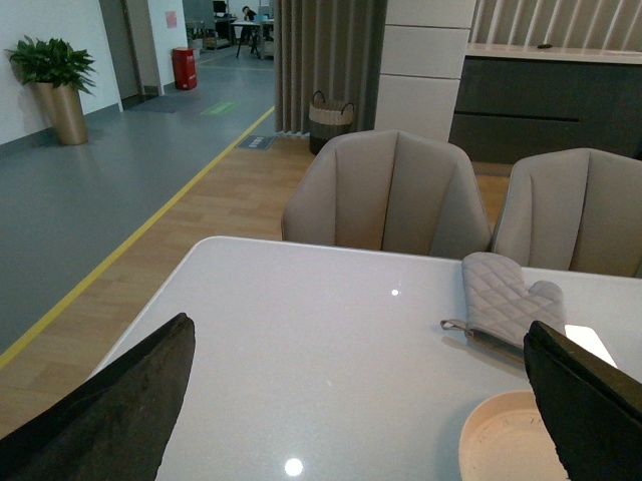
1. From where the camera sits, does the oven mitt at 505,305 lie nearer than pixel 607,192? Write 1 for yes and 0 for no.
1
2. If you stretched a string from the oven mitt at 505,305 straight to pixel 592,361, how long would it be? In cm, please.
57.8
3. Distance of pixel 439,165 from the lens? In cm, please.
86.2
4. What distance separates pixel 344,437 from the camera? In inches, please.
17.5
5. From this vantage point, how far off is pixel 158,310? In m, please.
0.635
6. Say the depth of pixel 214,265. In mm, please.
752
